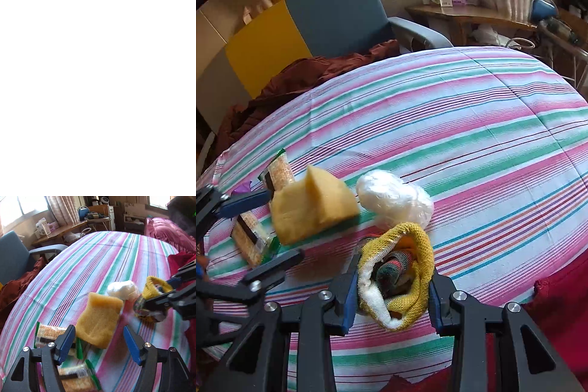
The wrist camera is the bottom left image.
How far off is the sponge at pixel (99, 318) from whoever took this picture? No need to be exact.

13 centimetres

What's nearer the camera in this picture, point (138, 274) or point (96, 252)?

Point (138, 274)

How much is the distance from point (158, 243) to the sponge at pixel (99, 318)? No need to be exact.

47 centimetres

How far away from the viewer does point (77, 244) sit? No need to be exact.

42 centimetres

